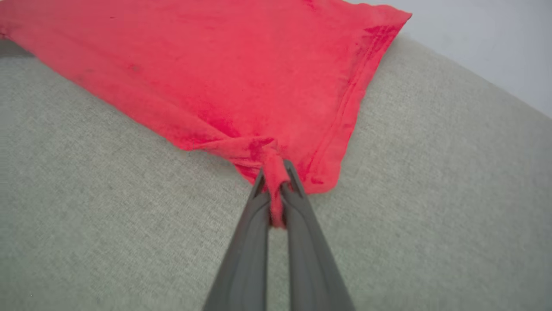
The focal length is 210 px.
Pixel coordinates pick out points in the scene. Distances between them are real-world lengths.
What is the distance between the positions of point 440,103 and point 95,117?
1.037ft

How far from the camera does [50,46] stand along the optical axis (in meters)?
0.181

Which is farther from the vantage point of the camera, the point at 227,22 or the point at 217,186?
the point at 227,22

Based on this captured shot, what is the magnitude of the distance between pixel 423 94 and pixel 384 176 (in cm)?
11.5

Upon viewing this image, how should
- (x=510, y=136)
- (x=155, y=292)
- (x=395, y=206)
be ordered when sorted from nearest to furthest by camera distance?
(x=155, y=292) < (x=395, y=206) < (x=510, y=136)

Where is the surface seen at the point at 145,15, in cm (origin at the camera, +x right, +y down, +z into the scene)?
(-13.0, -13.7, 20.8)

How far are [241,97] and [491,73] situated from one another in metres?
0.497

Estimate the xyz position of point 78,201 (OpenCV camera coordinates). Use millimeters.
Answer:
(-133, 34, 138)

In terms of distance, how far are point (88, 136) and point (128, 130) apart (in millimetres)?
30

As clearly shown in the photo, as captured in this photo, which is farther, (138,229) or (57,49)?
(57,49)

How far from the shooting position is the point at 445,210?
161mm

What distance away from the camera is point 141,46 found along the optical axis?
19.0 cm

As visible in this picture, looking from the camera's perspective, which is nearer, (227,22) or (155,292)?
(155,292)

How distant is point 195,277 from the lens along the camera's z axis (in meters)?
0.128

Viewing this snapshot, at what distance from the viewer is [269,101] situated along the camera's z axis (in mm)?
180

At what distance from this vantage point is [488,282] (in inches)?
5.63

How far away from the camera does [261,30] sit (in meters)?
0.212

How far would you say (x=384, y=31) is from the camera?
210mm

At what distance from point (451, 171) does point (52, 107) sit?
1.099ft

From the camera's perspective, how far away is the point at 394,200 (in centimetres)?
15.9

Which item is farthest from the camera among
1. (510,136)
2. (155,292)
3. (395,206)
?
(510,136)

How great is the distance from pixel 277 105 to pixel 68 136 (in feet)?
0.533

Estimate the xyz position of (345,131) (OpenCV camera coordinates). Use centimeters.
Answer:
(5.8, -1.7, 17.2)
